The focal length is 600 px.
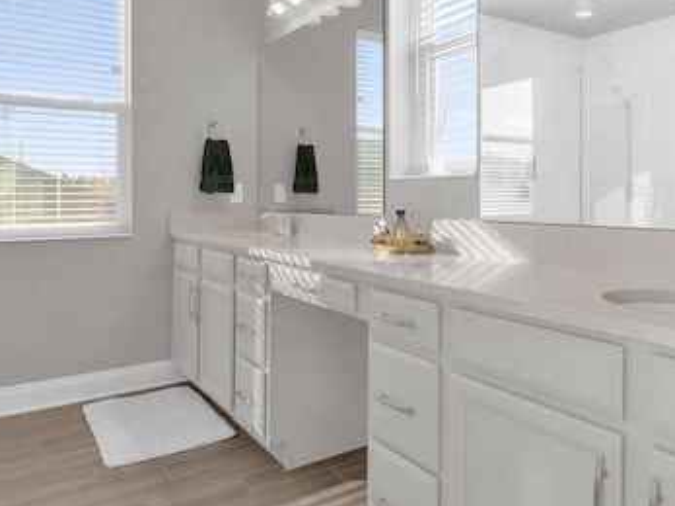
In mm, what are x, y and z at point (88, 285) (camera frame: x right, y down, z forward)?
(-1327, 158, 3595)

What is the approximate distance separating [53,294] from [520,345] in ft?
9.62

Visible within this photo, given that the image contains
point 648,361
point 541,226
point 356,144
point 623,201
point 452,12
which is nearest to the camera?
point 648,361

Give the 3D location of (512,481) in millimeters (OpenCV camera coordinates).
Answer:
(387, 496, 1315)

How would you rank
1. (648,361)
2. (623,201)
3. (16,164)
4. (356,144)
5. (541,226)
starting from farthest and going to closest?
(16,164) → (356,144) → (541,226) → (623,201) → (648,361)

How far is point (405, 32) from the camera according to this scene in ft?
8.55

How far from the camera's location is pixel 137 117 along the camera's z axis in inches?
141

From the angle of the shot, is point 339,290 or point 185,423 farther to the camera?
point 185,423

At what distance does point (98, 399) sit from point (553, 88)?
293cm

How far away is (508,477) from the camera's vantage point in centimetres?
132

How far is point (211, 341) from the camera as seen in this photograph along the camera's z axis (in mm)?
3100

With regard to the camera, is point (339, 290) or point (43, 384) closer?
point (339, 290)

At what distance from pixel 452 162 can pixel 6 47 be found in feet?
7.93

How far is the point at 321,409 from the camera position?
8.52ft

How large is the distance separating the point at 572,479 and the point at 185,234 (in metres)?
2.76

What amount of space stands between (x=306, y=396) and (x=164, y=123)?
6.35 ft

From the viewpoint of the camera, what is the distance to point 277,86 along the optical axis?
367 cm

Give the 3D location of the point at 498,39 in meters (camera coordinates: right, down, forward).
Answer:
(0.57, -0.75, 2.01)

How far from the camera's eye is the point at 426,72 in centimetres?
252

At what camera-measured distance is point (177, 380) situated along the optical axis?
149 inches

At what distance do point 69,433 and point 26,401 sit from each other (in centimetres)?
49

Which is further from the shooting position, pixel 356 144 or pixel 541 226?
pixel 356 144

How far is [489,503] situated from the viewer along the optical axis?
1.39 metres
